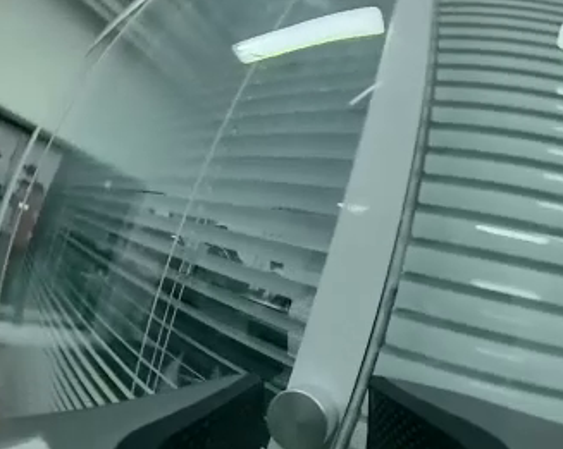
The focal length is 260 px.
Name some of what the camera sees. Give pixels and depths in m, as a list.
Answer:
- round metal knob (298, 420): 0.094 m

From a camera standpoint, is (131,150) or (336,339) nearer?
(336,339)

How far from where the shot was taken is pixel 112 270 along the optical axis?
29.5 centimetres

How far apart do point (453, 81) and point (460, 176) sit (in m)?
0.091

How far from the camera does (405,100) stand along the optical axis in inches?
5.50

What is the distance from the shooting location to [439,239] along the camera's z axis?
14.1 cm

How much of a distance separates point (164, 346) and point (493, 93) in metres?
0.344

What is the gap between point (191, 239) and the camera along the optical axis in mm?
233

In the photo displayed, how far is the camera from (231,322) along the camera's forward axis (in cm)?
18.3

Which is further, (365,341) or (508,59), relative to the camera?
(508,59)

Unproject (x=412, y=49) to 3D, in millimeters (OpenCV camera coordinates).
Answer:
(86, -125, 152)

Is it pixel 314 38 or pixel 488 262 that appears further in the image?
pixel 314 38

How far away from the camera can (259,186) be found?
213 millimetres

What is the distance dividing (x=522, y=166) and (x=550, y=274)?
73 mm

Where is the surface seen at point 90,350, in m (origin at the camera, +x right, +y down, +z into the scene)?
(-0.252, 0.152, 0.277)

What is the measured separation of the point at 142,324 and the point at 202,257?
0.102 meters

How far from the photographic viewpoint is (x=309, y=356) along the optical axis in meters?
0.116

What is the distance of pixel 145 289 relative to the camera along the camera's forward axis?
0.248m
